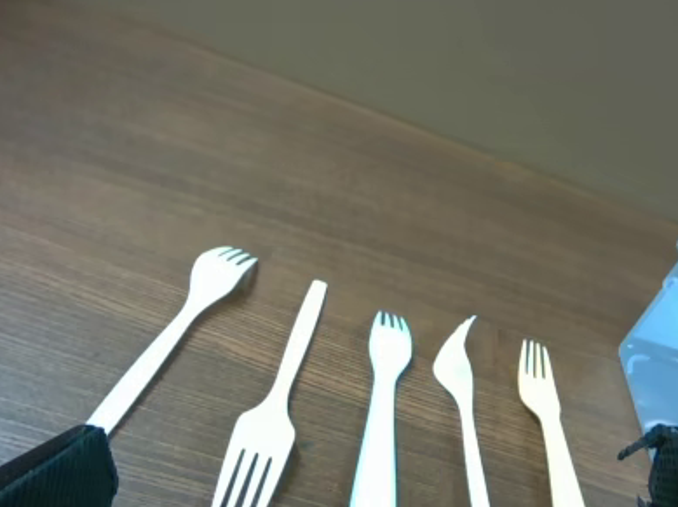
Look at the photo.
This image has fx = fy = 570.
Q: Left or right: where is the white plastic fork near 222,263 relative to the jaws?
A: I'm going with left.
Q: What is the depth value of the white plastic fork near 222,263 in cm?
A: 33.5 cm.
